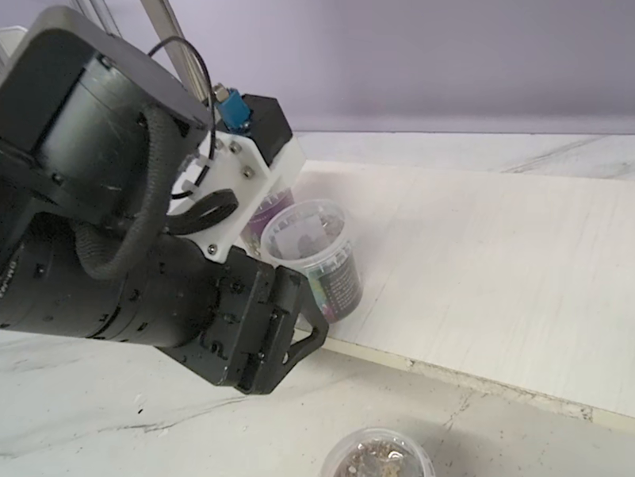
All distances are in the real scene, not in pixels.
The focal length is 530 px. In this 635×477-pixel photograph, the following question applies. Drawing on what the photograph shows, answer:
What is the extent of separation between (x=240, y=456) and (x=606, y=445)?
265mm

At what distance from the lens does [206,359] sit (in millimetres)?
285

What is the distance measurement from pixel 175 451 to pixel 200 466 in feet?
0.097

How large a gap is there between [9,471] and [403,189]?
427 mm

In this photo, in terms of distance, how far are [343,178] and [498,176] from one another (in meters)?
0.149

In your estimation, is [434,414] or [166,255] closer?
[166,255]

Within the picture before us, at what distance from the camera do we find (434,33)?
0.628 meters

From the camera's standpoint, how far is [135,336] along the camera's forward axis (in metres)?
0.258

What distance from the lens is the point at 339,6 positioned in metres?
0.666

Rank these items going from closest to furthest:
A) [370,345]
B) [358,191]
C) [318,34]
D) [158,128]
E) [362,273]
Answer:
[158,128] < [370,345] < [362,273] < [358,191] < [318,34]

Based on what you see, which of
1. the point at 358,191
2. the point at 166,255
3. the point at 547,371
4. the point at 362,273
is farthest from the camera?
the point at 358,191

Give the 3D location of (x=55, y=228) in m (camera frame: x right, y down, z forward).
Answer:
(-0.102, -0.003, 0.214)

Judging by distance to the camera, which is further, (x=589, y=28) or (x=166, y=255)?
(x=589, y=28)

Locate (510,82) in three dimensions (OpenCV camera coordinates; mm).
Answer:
(225, -166, 618)

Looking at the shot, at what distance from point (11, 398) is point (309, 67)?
1.689ft

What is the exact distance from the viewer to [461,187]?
1.540 feet

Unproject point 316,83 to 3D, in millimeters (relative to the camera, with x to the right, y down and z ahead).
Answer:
(1, -198, 755)

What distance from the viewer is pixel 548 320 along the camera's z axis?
34.2cm

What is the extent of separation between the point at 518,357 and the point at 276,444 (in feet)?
0.650

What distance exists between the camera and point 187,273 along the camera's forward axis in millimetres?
274

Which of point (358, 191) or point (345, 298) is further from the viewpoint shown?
point (358, 191)

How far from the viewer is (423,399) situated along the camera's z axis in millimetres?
403

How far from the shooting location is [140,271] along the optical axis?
249 mm
